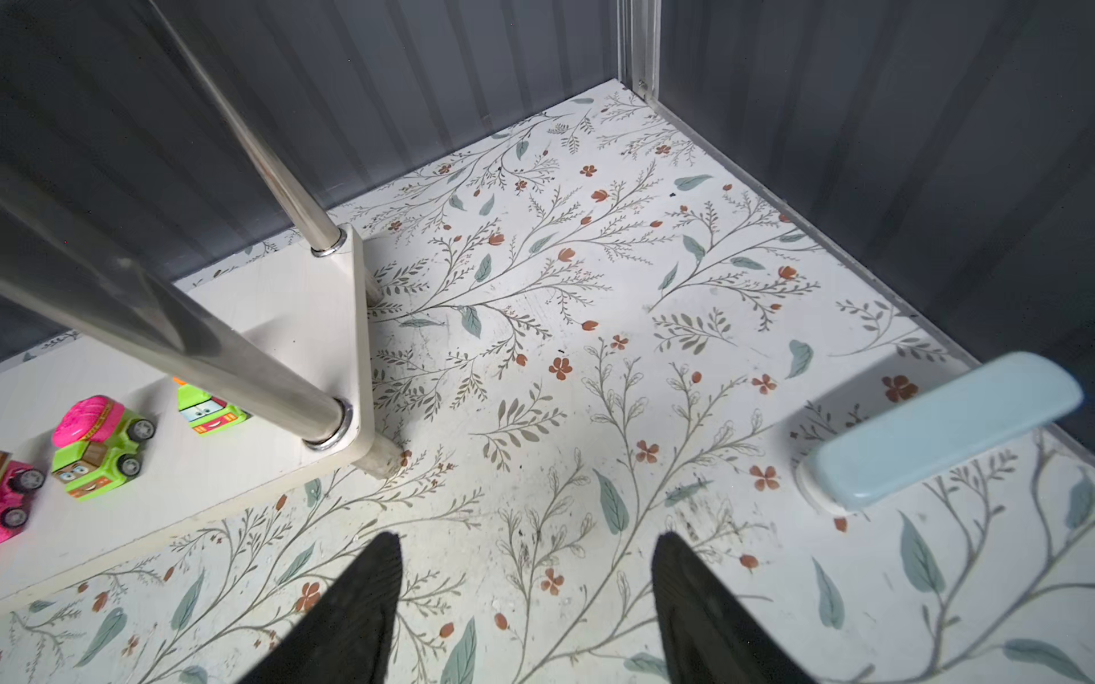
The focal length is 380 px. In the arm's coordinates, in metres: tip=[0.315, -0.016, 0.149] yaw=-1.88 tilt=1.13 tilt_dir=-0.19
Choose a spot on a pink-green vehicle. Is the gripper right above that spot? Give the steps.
Pink-green vehicle: at (100, 433)
Where the gripper would land: (586, 599)
Error right in the picture ≈ -0.265 m
Error up in the picture ≈ 0.075 m
Picture right, in the arm's axes = (cos(yaw), sin(yaw)) = (cos(-1.88), sin(-1.88)) = (-0.304, -0.953)
Picture up, in the arm's axes = (-sin(yaw), cos(yaw)) = (0.953, -0.304)
Move = error right · picture right + error up · picture up = -0.265 · (-0.304, -0.953) + 0.075 · (0.953, -0.304) = (0.152, 0.230) m
Target = tip + move = (0.315, -0.016) + (0.152, 0.230) = (0.467, 0.214) m
Length of the move = √(0.152² + 0.230²) = 0.276 m
Lined up (within 0.02 m)? 0.276 ≥ 0.02, so no
